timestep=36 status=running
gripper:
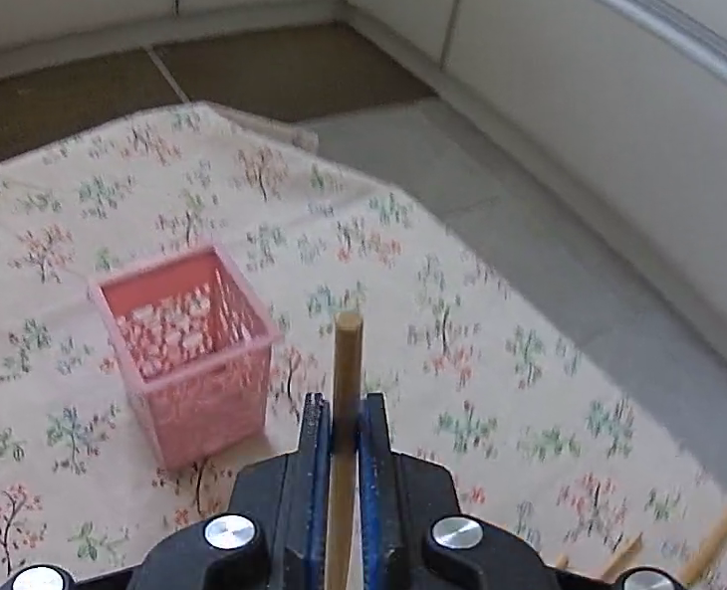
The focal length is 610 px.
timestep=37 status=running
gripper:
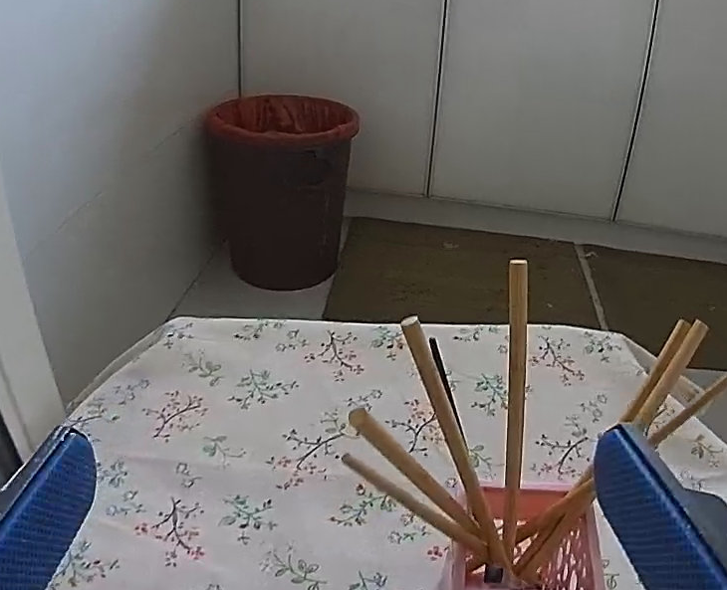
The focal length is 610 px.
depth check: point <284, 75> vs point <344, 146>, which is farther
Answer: point <284, 75>
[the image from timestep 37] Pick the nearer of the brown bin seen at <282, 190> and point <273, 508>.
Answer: point <273, 508>
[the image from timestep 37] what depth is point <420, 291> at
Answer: ~112 cm
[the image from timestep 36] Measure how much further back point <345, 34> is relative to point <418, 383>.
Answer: ~95 cm
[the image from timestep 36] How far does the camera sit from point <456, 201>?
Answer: ~100 cm
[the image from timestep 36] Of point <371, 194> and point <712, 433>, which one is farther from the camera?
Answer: point <712, 433>
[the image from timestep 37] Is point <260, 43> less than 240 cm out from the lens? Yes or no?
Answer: yes
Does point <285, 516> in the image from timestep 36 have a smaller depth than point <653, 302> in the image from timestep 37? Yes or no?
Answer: yes
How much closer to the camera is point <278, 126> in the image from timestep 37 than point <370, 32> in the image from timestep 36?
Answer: 21 cm
